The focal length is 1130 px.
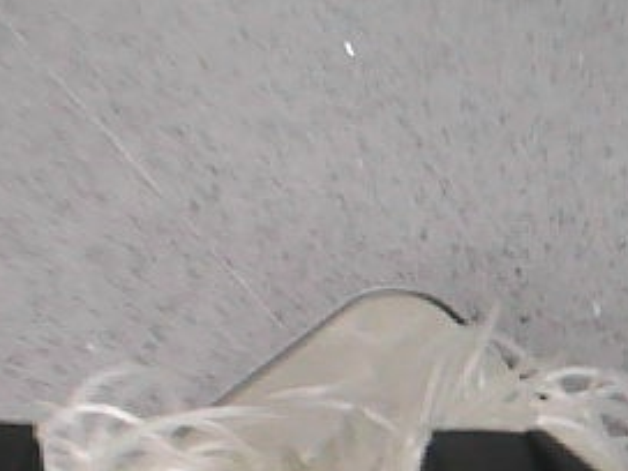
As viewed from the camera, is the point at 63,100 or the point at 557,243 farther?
the point at 63,100

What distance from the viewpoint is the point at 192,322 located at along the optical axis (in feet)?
1.174

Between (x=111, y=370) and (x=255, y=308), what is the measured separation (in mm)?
49

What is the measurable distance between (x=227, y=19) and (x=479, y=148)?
0.373ft

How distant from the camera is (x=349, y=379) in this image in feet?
0.991

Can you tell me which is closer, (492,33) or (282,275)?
(282,275)

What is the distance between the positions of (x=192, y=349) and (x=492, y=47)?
0.162 meters

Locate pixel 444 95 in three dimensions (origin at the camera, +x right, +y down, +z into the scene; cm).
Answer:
(4.6, -5.0, 40.8)

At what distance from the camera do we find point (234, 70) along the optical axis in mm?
421

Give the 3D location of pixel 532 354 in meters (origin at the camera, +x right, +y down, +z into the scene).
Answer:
(0.065, 0.036, 0.347)

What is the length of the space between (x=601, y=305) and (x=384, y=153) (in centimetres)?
9.0

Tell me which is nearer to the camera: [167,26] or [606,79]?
[606,79]

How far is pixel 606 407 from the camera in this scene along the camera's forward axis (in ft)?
1.103

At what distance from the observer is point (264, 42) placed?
0.429m

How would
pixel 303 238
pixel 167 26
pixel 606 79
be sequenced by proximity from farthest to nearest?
1. pixel 167 26
2. pixel 606 79
3. pixel 303 238

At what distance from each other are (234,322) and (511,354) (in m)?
0.086

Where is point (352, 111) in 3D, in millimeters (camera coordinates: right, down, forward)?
(13, -44, 406)

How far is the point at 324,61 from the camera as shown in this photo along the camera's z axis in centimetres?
42.2

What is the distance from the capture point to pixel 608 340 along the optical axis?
348 millimetres

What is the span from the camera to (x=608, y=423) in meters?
0.333

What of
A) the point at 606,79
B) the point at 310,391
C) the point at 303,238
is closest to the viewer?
the point at 310,391

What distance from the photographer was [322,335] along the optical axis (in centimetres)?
31.1

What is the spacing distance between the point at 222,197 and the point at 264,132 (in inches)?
1.23
